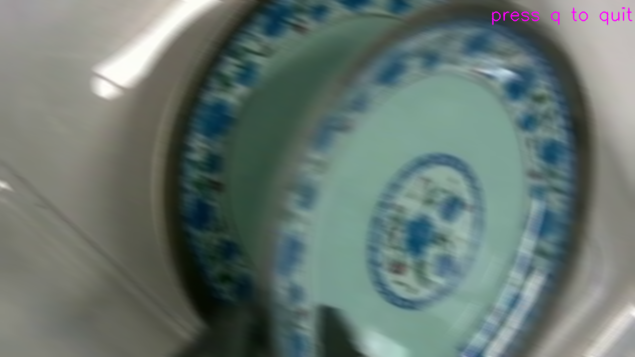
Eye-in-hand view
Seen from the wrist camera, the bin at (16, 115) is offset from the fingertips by 0.089 m left.
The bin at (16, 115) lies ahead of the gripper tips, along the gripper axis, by 0.069 m.
